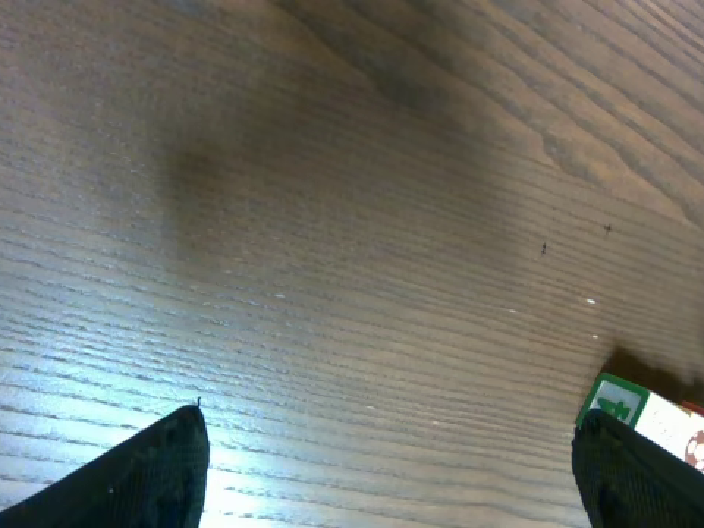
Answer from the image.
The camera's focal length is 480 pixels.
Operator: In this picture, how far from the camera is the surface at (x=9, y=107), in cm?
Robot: about 15.0 centimeters
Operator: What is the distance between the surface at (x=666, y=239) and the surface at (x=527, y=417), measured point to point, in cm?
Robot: about 11.6 centimeters
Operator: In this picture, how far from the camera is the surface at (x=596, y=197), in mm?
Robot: about 214 millimeters
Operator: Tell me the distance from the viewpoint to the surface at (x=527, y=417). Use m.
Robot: about 0.213 meters
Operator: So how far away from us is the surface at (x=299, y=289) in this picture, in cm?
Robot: about 17.9 centimeters
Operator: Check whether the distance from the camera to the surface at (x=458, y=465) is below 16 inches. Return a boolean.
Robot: true
